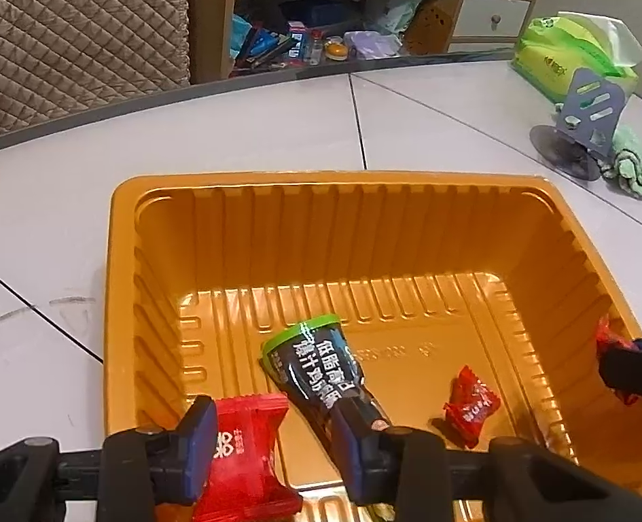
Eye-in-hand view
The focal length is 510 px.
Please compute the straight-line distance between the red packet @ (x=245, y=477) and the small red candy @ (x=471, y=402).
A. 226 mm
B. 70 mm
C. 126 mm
C. 126 mm
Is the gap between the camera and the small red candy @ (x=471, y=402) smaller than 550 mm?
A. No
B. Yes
B. Yes
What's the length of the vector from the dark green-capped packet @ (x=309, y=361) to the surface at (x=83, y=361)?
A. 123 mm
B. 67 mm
A. 123 mm
